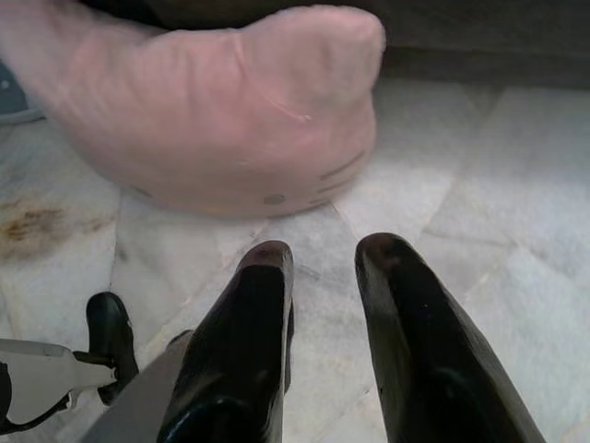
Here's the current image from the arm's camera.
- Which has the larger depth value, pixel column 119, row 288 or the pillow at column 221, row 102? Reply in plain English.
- Of pixel column 119, row 288 and the pillow at column 221, row 102, the one farther from the camera is pixel column 119, row 288.
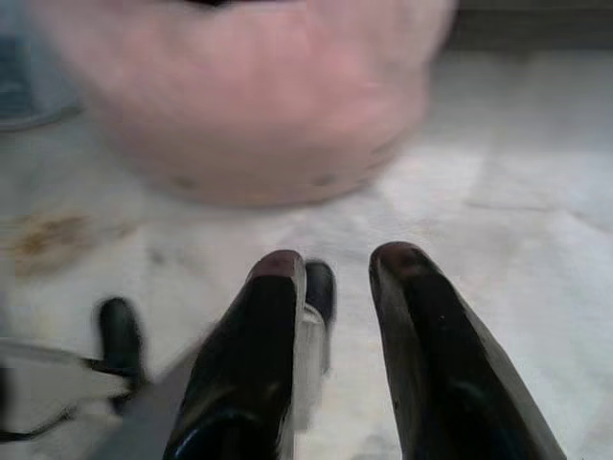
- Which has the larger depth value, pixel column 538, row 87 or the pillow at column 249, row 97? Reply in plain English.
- Of pixel column 538, row 87 and the pillow at column 249, row 97, the one farther from the camera is pixel column 538, row 87.
